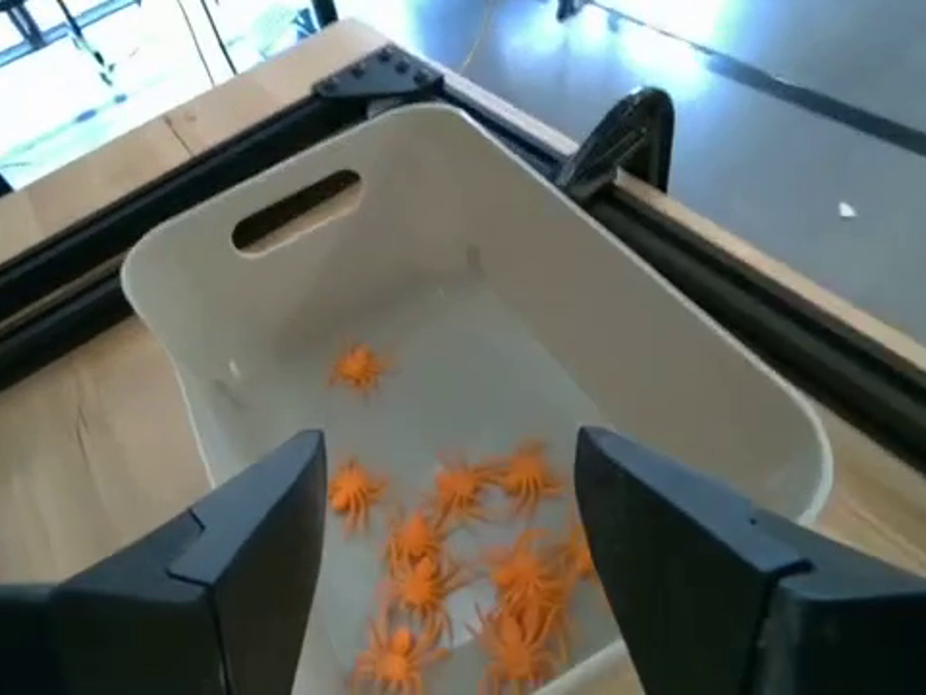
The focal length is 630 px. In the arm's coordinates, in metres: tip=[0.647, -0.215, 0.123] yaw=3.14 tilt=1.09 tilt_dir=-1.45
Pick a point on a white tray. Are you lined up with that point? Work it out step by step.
White tray: pixel (680, 338)
Where the gripper would land if lowered straight down: (522, 645)
Gap right in the image ≈ 0.056 m
Gap up in the image ≈ 0.056 m
Image right, in the arm's axes = (cos(yaw), sin(yaw)) = (cos(3.14), sin(3.14)) = (-1.000, 0.002)
Image up, in the arm's axes = (-sin(yaw), cos(yaw)) = (-0.002, -1.000)
Move = gap right * image right + gap up * image up = 0.056 * (-1.000, 0.002) + 0.056 * (-0.002, -1.000) = (-0.056, -0.056) m
Target = tip + move = (0.647, -0.215) + (-0.056, -0.056) = (0.591, -0.271) m
Length of the move = sqrt((-0.056)^2 + (-0.056)^2) = 0.079 m
Lined up (within 0.02 m)? 0.079 >= 0.02, so no
